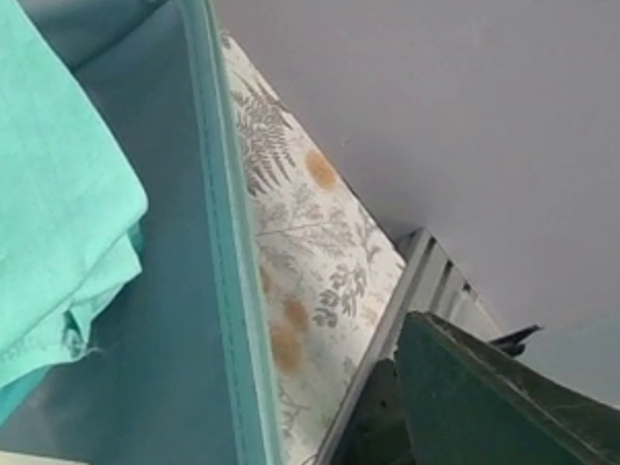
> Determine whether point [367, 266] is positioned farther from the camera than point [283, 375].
Yes.
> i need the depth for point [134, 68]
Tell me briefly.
Point [134, 68] is at a depth of 556mm.
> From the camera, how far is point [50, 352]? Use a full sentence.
The distance between the camera and point [50, 352] comes out to 338mm.
